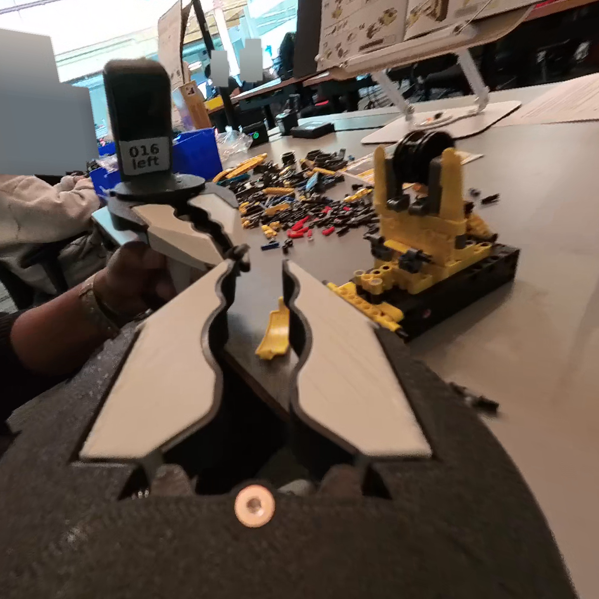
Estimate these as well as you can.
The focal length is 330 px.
Let me know the depth of the stand at column 474, row 81. (Unit: centimeters) 55.8 cm
What's the range from the camera to the table at column 553, row 329 (centimeters)? 22.1 cm
Looking at this photo, what's the depth of point column 230, row 469 (centimeters)? 21.4 cm
Could you figure out which of point column 451, row 407 and point column 422, row 62 is farther away? point column 422, row 62
Find the depth of point column 111, row 573. (Unit: centimeters) 4.2 cm
How far off is point column 573, row 187 from whoever took this picture (centimeters)? 34.8 cm
